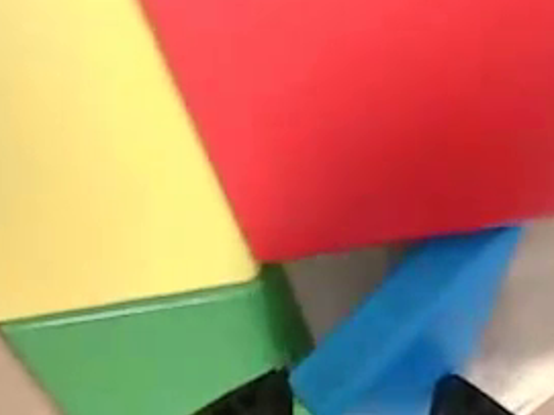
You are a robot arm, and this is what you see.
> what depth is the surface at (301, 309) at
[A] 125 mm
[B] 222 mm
A
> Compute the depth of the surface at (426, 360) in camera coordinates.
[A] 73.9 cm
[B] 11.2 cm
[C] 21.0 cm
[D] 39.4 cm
B
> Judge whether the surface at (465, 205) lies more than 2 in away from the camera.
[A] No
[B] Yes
B
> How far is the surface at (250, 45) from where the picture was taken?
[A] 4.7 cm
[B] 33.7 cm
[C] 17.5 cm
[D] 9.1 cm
D
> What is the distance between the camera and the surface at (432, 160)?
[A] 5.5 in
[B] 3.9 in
B
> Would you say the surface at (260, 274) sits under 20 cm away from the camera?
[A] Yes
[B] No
A
